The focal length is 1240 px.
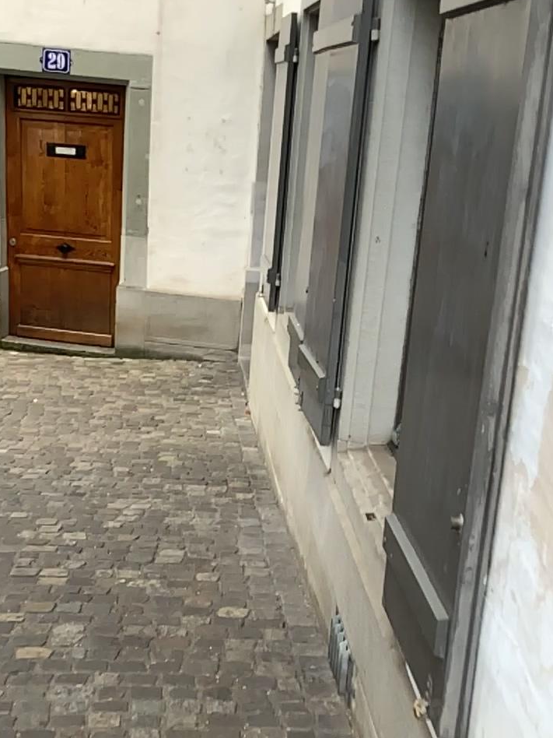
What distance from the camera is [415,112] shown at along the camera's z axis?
3.41m

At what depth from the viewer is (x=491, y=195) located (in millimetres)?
2097

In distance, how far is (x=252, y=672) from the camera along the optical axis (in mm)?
3467

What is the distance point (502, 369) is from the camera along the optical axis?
6.67 feet

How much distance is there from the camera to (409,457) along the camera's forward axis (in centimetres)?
228

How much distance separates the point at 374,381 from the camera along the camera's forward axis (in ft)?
12.2

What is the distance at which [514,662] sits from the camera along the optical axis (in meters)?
1.89

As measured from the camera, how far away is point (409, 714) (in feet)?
8.51

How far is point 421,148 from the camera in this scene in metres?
2.90
